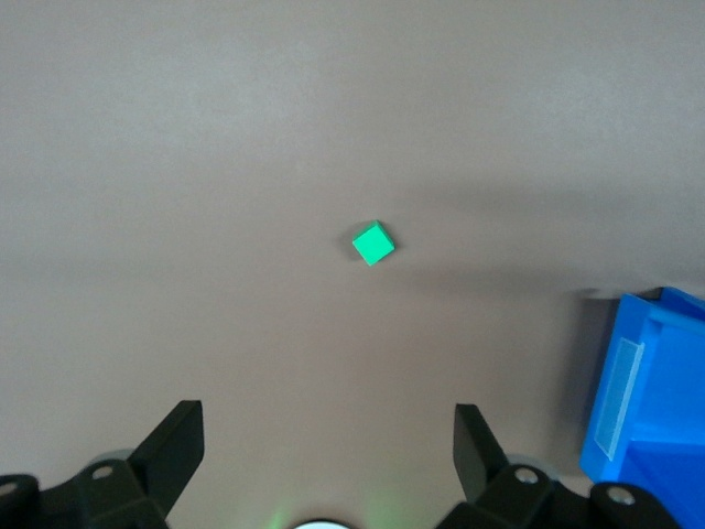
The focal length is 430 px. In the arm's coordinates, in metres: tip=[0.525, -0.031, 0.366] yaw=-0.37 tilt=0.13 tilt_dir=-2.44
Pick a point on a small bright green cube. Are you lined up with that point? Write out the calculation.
Small bright green cube: at (372, 243)
Going straight down, the gripper lands at: (365, 262)
Gap right in the picture ≈ 0.009 m
Gap up in the picture ≈ 0.023 m
Picture right, in the arm's axes = (cos(yaw), sin(yaw)) = (cos(-0.37), sin(-0.37)) = (0.932, -0.362)
Picture up, in the arm's axes = (-sin(yaw), cos(yaw)) = (0.362, 0.932)
Move = gap right * picture right + gap up * picture up = 0.009 * (0.932, -0.362) + 0.023 * (0.362, 0.932) = (0.017, 0.018) m
Target = tip + move = (0.525, -0.031) + (0.017, 0.018) = (0.542, -0.013) m
Distance to move = sqrt(0.017^2 + 0.018^2) = 0.025 m
Lined up (within 0.02 m)? 0.025 >= 0.02, so no
